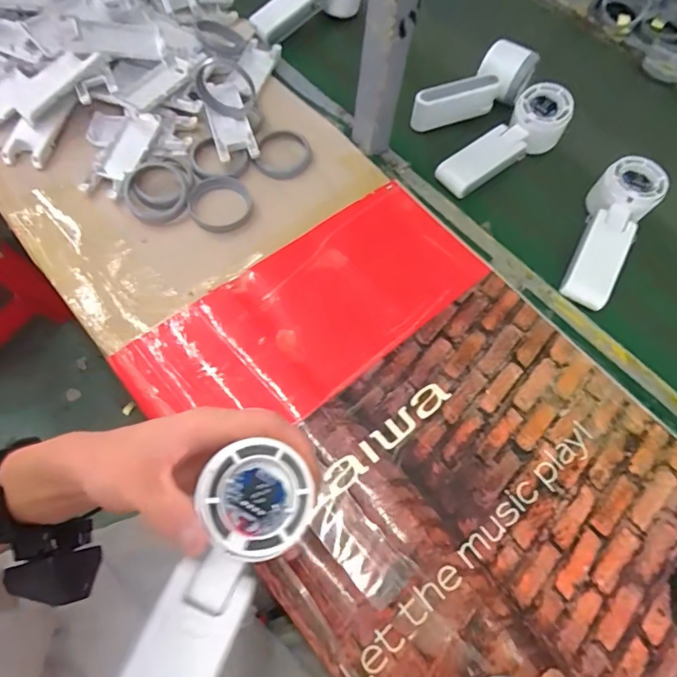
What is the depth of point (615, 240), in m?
0.434
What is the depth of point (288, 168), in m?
0.467
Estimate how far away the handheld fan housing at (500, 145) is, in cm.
51.0
